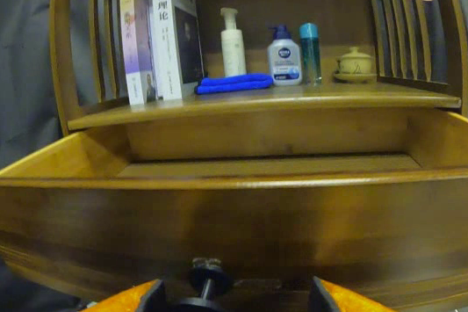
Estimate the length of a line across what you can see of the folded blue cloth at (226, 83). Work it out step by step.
Actual span ≈ 13.7 cm
Opposite edges: (195, 87), (272, 79)
Apparent span = √((272 − 195)² + (87 − 79)²) = 77 px
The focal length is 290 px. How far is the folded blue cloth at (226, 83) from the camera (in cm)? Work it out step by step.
Distance = focal length × actual span ÷ apparent span = 290 × 13.7 ÷ 77 = 51.6 cm
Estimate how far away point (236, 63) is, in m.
0.526
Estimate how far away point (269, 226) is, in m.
0.137
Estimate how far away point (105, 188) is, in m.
0.143
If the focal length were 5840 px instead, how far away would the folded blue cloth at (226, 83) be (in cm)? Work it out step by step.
Distance = focal length × actual span ÷ apparent span = 5840 × 13.7 ÷ 77 = 1039.1 cm
